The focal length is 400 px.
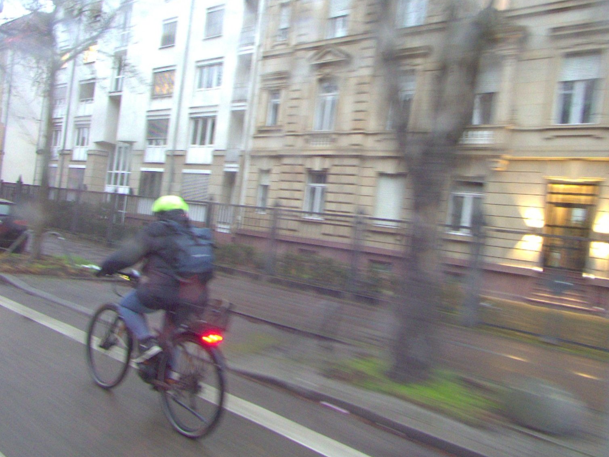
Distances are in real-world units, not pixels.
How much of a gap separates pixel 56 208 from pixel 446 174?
58.7ft

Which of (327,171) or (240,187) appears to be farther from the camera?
(240,187)

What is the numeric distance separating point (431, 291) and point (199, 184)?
61.7ft

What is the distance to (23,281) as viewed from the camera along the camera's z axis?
25.9 ft

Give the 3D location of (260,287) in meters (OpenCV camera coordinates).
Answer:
(-1.08, 1.41, 10.00)

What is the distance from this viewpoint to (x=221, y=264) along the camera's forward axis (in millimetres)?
2849

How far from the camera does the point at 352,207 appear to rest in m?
15.9

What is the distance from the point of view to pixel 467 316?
25.4ft

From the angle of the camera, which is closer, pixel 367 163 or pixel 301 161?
pixel 367 163

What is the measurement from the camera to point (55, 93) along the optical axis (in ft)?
31.0

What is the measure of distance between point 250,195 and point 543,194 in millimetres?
12360

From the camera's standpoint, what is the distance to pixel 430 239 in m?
4.16

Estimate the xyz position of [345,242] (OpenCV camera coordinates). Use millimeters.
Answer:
(1673, 555, 16006)

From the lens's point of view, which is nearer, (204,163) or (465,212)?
(465,212)

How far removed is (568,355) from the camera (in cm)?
641

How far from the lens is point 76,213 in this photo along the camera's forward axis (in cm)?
1657

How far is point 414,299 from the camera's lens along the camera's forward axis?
4.17 m

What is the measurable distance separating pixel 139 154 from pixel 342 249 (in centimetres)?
1487

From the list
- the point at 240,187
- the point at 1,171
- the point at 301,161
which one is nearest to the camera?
the point at 301,161

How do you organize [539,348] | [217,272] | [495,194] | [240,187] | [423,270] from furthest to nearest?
[240,187]
[495,194]
[539,348]
[423,270]
[217,272]

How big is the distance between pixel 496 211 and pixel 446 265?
1007cm

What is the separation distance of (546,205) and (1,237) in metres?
16.8

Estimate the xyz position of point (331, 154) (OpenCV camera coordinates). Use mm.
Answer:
(1155, -2916, 16522)
